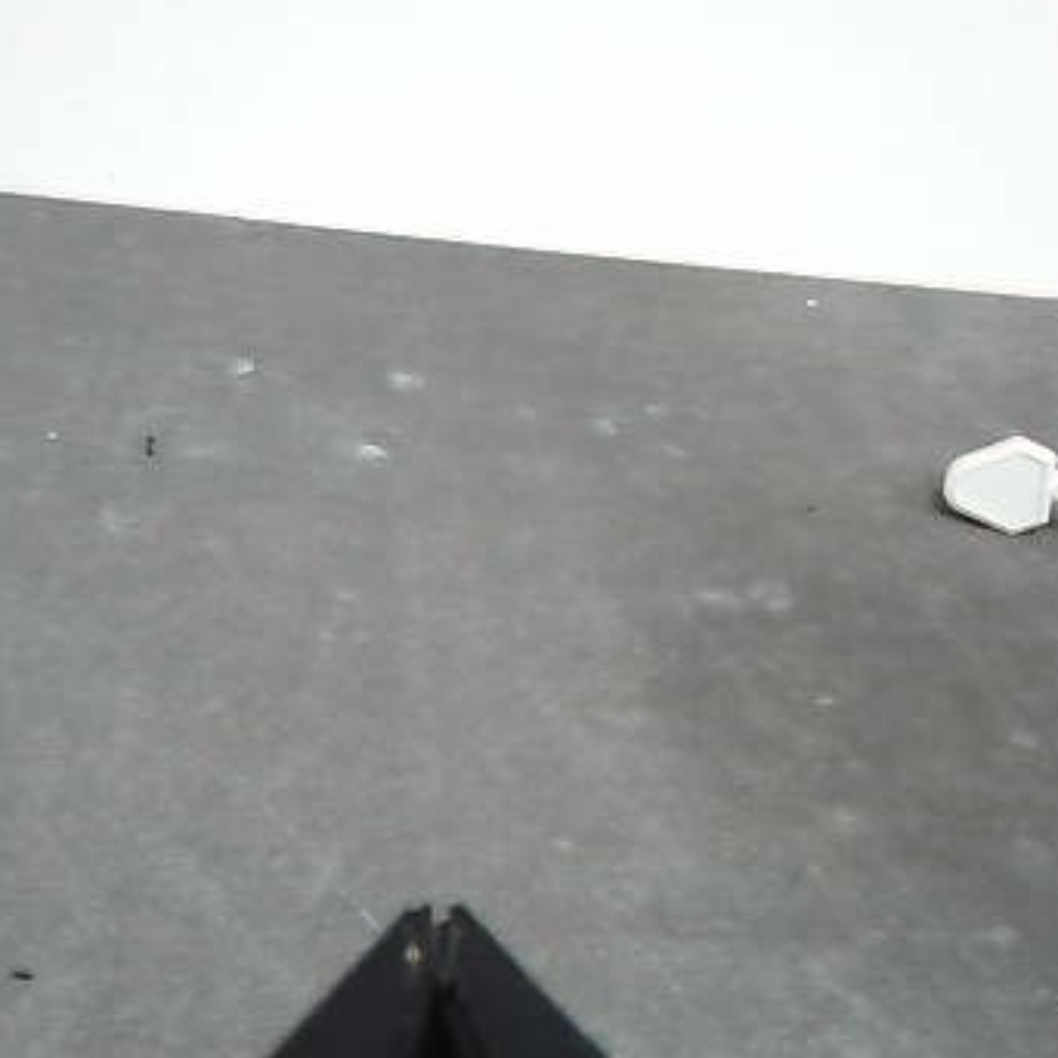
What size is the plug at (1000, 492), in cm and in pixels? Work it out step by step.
Real span: about 3.2 cm
Endpoints: (1000, 440), (1000, 530)
Apparent span = 530 - 440 = 90 px
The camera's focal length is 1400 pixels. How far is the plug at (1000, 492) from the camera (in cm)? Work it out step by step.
Distance = focal length * real span / apparent span = 1400 * 3.2 / 90 = 49.8 cm
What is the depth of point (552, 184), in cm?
71.1
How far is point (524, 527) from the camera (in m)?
0.465
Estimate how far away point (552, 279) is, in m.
0.688
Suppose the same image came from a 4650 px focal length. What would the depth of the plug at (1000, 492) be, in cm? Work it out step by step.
Distance = focal length * real span / apparent span = 4650 * 3.2 / 90 = 165.3 cm
